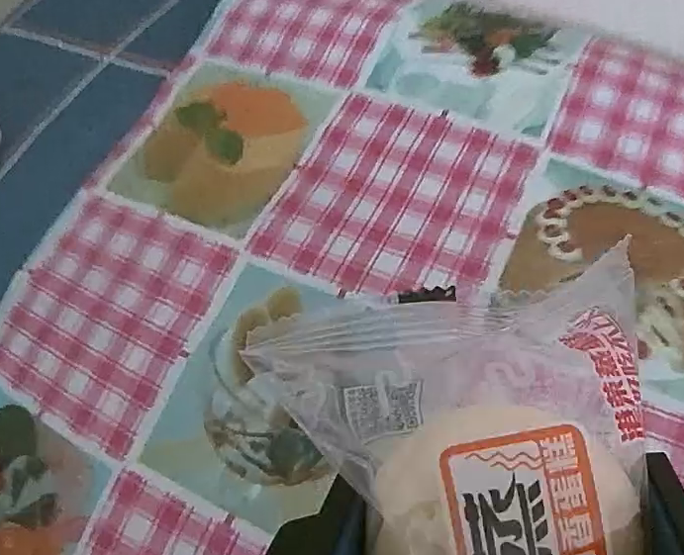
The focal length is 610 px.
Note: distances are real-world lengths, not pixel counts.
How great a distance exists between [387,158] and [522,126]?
0.264 feet

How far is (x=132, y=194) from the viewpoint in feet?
1.175

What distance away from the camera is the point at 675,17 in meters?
0.331

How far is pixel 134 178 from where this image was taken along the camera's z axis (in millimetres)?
365

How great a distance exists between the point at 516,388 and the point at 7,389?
30.3 centimetres

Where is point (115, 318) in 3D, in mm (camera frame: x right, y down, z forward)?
(-124, 20, 313)

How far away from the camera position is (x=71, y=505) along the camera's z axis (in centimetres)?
26.4

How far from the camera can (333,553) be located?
0.281 ft

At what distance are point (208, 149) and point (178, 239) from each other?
0.066 m

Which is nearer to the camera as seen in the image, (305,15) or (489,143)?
(489,143)

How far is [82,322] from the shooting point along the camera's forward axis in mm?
315

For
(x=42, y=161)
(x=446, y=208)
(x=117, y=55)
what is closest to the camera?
(x=446, y=208)

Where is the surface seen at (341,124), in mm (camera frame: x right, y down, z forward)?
(-3, -91, 359)

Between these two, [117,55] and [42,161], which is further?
[117,55]

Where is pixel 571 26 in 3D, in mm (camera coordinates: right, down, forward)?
(150, -178, 375)

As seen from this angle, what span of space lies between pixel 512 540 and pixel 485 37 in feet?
1.118

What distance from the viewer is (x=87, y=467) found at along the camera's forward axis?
0.273 m

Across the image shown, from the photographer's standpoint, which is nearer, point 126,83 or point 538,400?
point 538,400

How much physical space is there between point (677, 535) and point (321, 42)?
1.221 ft

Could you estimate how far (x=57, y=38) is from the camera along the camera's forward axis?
480 millimetres

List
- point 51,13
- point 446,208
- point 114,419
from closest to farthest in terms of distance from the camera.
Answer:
point 114,419, point 446,208, point 51,13

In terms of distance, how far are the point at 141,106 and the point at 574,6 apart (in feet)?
1.006

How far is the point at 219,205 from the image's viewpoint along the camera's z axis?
34.2 cm
